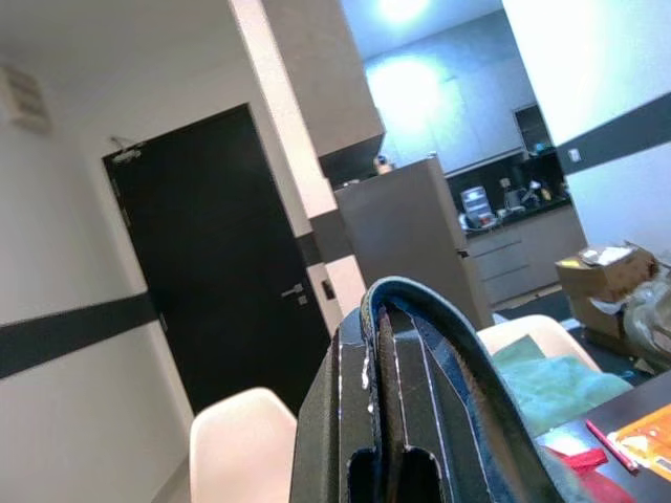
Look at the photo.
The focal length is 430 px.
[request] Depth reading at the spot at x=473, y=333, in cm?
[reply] 13.0
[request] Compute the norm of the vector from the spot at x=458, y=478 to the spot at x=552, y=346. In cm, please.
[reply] 111.9
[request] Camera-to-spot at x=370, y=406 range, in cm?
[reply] 7.0
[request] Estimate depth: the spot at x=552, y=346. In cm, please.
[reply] 104.1
